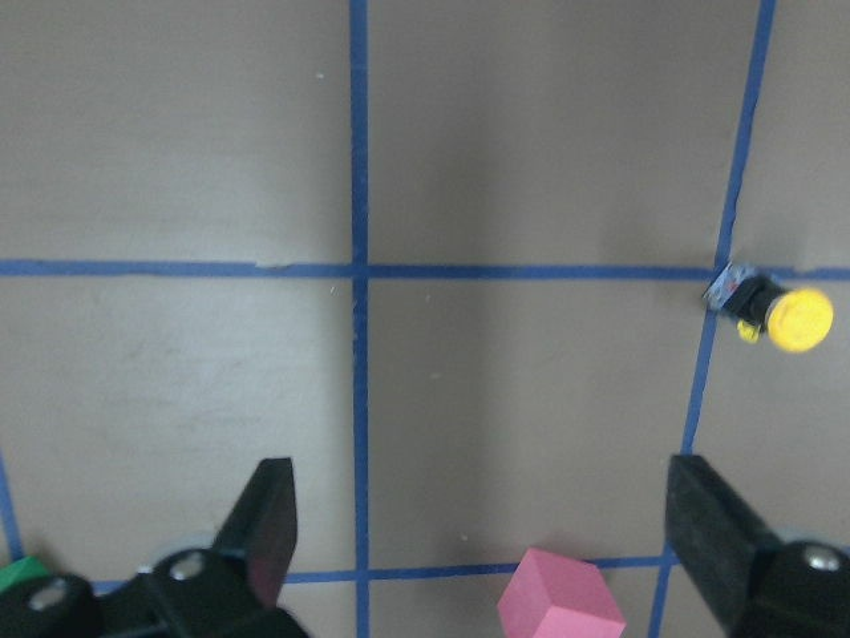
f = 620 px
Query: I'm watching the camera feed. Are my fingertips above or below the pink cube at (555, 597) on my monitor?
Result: The fingertips appear above the pink cube at (555, 597) in the photo.
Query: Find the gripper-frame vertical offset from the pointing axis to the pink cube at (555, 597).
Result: The gripper should go 0.207 metres down.
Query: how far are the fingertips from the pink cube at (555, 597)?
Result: Something like 0.319 metres.
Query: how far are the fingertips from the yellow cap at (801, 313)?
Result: Something like 0.276 metres.
